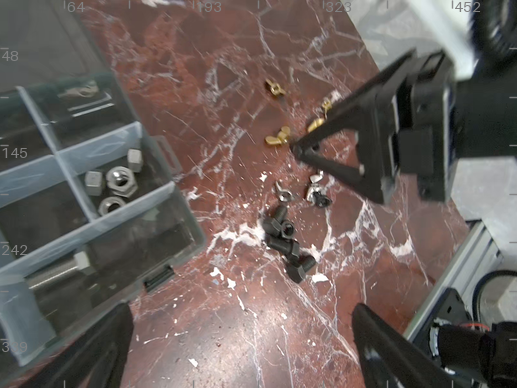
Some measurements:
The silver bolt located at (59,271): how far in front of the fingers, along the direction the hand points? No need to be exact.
9 centimetres
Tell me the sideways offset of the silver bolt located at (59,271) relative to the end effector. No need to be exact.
16 centimetres left
